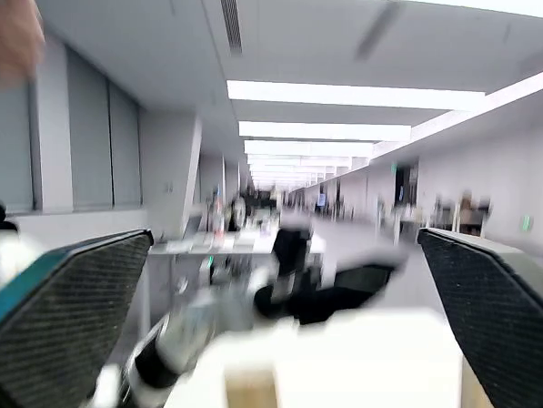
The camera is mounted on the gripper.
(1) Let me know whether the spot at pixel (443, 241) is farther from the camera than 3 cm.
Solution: Yes.
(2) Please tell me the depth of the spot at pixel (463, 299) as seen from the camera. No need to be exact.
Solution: 7 cm.
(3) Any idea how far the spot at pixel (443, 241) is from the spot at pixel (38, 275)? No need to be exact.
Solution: 10 cm.
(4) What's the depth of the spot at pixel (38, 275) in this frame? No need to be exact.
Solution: 6 cm.
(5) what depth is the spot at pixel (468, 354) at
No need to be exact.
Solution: 7 cm.
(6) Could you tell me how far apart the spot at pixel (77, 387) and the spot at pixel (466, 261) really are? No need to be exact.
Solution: 10 cm.
